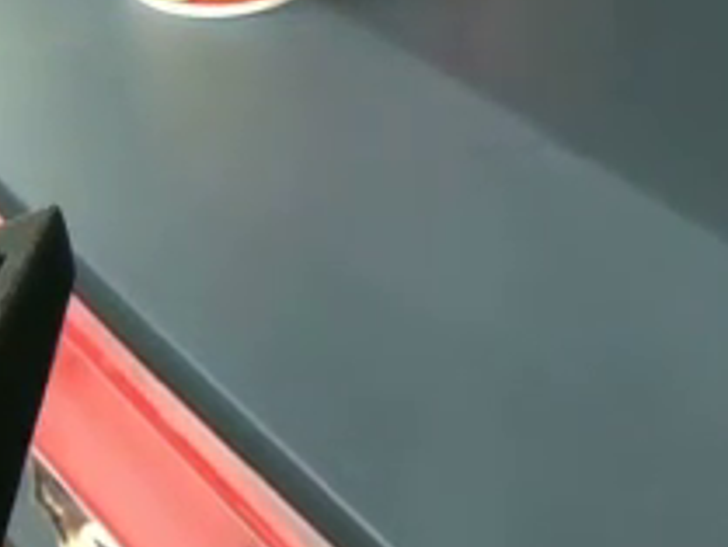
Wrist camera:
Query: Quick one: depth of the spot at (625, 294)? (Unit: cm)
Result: 28.8 cm.
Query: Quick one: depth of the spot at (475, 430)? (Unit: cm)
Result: 26.3 cm.
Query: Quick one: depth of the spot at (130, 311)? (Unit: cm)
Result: 29.5 cm.
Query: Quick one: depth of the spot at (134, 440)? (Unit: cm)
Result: 28.4 cm.
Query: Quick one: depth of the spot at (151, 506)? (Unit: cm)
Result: 28.4 cm.
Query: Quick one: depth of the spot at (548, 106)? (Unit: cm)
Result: 34.5 cm.
